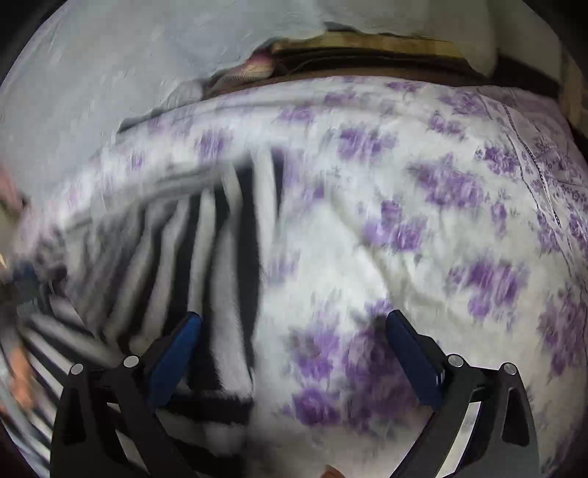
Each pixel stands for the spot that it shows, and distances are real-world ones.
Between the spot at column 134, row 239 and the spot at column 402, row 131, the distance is 269 mm.
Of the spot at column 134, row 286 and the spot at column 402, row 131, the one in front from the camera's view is the spot at column 134, row 286.
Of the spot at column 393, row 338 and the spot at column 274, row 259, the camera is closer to the spot at column 393, row 338.
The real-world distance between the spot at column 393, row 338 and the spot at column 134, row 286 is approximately 165 mm.
